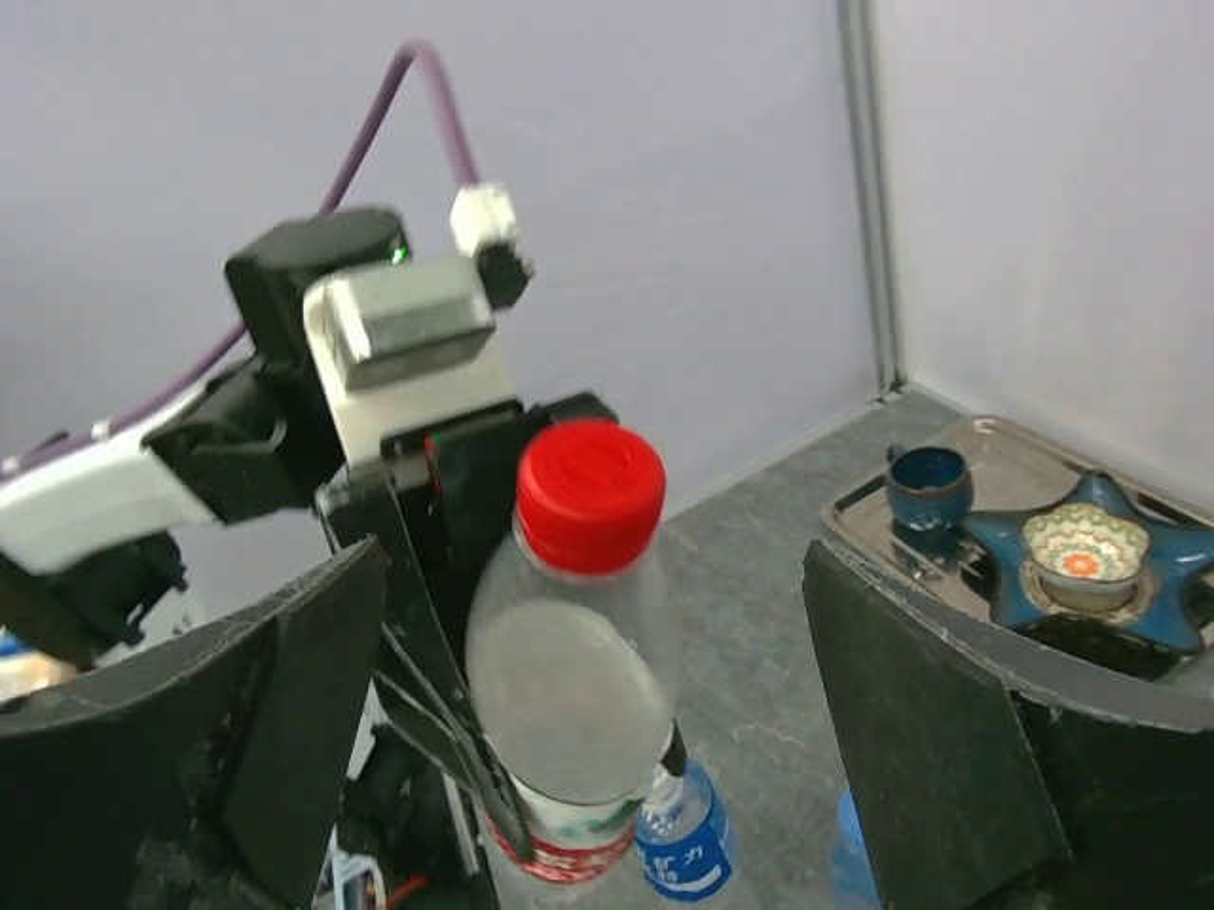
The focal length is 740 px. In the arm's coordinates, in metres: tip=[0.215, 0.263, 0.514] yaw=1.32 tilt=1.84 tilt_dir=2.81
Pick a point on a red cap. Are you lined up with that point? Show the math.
Red cap: pixel (592, 478)
Going straight down, the gripper lands: below the picture
Offset right in the picture ≈ 0.002 m
Offset up in the picture ≈ 0.015 m
Picture right, in the arm's axes = (cos(yaw), sin(yaw)) = (cos(1.32), sin(1.32)) = (0.248, 0.969)
Picture up, in the arm's axes = (-sin(yaw), cos(yaw)) = (-0.969, 0.248)
Move = offset right × picture right + offset up × picture up = 0.002 × (0.248, 0.969) + 0.015 × (-0.969, 0.248) = (-0.014, 0.006) m
New position = tip + move = (0.215, 0.263) + (-0.014, 0.006) = (0.201, 0.269) m
Length of the move = √((-0.014)² + 0.006²) = 0.015 m
Lined up (within 0.02 m)? 0.015 < 0.02, so yes
